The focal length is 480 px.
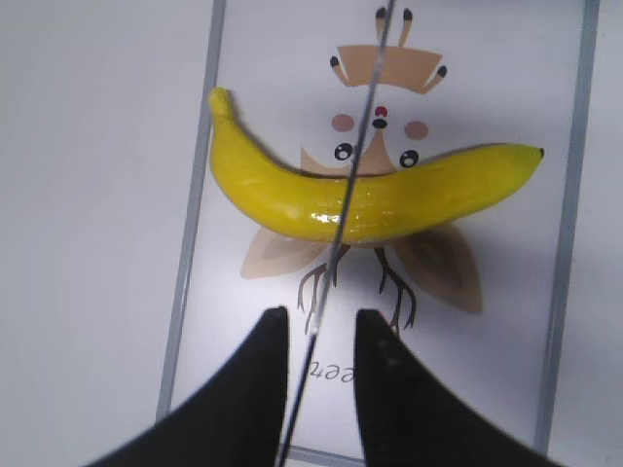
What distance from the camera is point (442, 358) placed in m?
0.27

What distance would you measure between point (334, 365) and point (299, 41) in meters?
0.19

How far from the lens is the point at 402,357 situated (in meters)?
0.09

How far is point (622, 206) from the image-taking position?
27.1 centimetres

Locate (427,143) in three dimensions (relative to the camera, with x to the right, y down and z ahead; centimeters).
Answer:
(6.8, -4.3, 28.0)

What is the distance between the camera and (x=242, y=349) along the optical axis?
96 mm

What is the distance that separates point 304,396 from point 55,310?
0.16m

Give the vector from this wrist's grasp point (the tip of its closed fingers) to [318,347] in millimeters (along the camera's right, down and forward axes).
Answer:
(1, 41, 158)

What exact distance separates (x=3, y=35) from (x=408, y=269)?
30.2cm

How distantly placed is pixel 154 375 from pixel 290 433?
8.9cm

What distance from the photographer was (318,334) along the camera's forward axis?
279mm

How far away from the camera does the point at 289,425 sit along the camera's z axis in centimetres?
27.7

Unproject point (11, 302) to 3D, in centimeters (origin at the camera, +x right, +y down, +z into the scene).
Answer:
(-18.9, 5.4, 30.4)

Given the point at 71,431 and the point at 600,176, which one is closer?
the point at 600,176

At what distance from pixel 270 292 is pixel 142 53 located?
17.1cm

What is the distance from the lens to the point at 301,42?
0.960ft

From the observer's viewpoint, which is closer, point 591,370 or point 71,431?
point 591,370

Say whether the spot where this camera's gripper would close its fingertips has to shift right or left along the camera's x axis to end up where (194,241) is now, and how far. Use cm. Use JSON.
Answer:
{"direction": "left", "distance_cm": 7.4}

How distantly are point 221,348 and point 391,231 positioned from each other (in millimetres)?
124

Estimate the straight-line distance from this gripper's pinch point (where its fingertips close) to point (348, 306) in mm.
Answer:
160

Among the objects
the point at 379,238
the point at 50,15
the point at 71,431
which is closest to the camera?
the point at 379,238

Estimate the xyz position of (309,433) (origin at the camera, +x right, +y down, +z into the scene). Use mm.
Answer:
(-2, 124, 275)

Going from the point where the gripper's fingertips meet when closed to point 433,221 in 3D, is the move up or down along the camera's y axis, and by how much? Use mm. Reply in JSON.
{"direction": "up", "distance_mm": 33}

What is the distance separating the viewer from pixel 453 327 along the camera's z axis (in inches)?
10.71

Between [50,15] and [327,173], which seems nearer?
[327,173]

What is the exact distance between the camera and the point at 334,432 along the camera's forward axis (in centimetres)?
27.4

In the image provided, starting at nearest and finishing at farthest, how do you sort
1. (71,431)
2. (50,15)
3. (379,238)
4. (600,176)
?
(379,238)
(600,176)
(71,431)
(50,15)
